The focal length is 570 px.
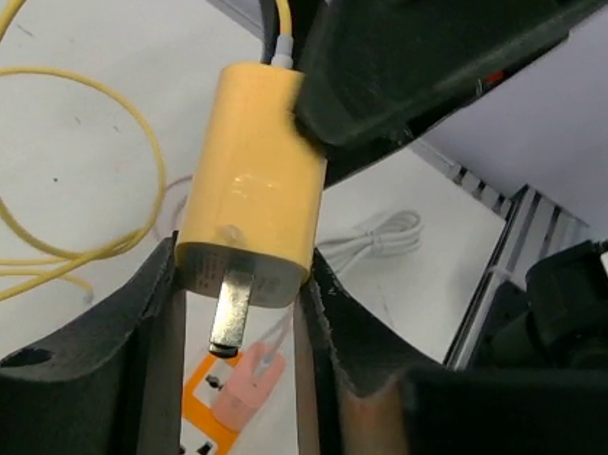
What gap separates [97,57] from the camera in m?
0.58

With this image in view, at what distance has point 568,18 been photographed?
0.12 m

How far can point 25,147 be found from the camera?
479 mm

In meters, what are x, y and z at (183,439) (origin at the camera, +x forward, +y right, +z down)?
(0.051, -0.011, 0.019)

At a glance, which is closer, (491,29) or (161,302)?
(161,302)

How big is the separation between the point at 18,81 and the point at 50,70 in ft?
0.12

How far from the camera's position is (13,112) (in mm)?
495

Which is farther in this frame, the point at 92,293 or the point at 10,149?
the point at 10,149

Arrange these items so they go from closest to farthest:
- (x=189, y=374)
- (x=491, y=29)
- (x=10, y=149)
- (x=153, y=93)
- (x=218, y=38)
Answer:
(x=189, y=374), (x=491, y=29), (x=10, y=149), (x=153, y=93), (x=218, y=38)

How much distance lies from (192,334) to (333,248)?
42.5cm

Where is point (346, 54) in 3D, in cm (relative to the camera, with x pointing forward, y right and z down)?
(11.5, 0.9, -3.6)

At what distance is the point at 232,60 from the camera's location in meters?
0.67

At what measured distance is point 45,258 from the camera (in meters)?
0.43

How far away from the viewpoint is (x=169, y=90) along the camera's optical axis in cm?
59.4

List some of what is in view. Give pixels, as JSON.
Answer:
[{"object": "power strip", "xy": [200, 452]}]

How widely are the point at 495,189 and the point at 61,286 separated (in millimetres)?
564

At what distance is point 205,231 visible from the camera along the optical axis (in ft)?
0.38

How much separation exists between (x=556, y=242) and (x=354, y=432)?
0.74 metres
